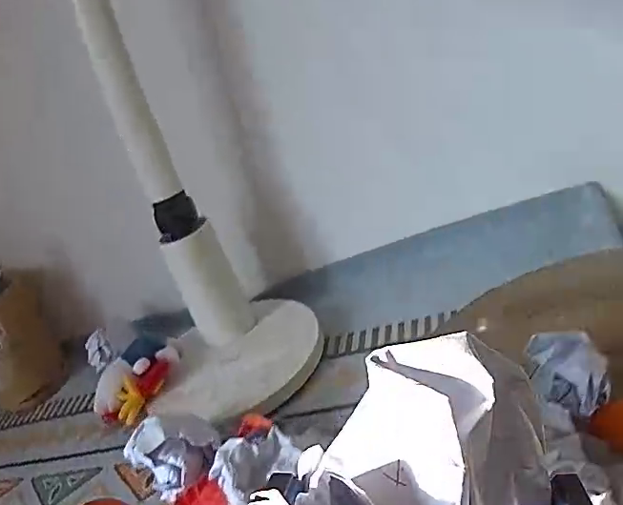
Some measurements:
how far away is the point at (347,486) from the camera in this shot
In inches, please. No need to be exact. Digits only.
4
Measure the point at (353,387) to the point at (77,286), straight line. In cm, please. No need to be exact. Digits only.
34
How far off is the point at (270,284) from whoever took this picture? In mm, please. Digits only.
555
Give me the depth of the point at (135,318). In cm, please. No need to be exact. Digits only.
60
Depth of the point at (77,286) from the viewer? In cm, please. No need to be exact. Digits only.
59
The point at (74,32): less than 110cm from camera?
yes
